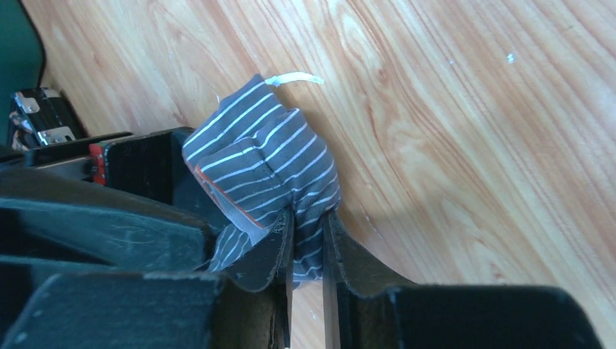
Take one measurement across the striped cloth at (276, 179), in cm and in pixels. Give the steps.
Actual span ≈ 5.9 cm
Endpoints: (209, 195), (335, 166)
Apparent span = √((335 - 209)² + (195 - 166)²) = 129 px
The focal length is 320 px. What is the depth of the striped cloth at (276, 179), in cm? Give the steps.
Depth = focal length × actual span / apparent span = 320 × 5.9 / 129 = 14.6 cm
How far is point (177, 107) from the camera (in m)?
0.206
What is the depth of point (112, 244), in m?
0.098
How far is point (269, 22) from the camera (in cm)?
13.9
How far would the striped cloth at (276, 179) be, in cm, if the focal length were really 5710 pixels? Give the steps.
Depth = focal length × actual span / apparent span = 5710 × 5.9 / 129 = 261.2 cm
